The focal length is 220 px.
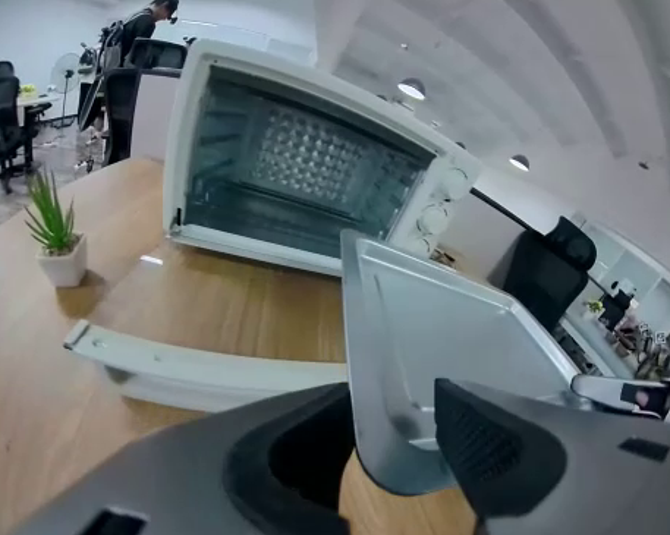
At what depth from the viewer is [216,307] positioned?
0.25 m

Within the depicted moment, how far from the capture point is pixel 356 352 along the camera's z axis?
4.18 inches

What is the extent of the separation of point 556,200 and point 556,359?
633.2cm

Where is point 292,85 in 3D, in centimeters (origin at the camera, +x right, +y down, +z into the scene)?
(-5.8, -20.5, 21.7)

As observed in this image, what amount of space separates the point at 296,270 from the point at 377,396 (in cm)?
28.1

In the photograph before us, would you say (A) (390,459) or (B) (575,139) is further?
(B) (575,139)

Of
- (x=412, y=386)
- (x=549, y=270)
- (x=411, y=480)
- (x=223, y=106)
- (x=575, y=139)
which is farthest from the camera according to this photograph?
(x=575, y=139)

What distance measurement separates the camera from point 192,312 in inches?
9.25

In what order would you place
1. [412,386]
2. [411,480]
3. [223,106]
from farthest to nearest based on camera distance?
[223,106], [412,386], [411,480]

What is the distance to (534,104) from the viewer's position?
2.62 m

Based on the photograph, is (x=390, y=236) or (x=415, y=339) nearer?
(x=415, y=339)

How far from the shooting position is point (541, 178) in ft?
12.06

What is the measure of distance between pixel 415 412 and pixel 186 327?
231 millimetres

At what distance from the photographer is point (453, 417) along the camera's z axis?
70 millimetres

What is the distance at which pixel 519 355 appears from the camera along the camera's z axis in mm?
143

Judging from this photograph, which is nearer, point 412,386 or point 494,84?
point 412,386

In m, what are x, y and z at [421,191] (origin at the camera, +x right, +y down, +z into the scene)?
(0.123, -0.115, 0.298)

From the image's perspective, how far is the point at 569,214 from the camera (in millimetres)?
3317

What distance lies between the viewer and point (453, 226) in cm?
74.8

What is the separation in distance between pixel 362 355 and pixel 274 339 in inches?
6.43

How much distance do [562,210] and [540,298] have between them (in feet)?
17.53

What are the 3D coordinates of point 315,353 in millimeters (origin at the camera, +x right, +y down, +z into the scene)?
(-24, 97, 243)

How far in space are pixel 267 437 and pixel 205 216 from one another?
1.176ft
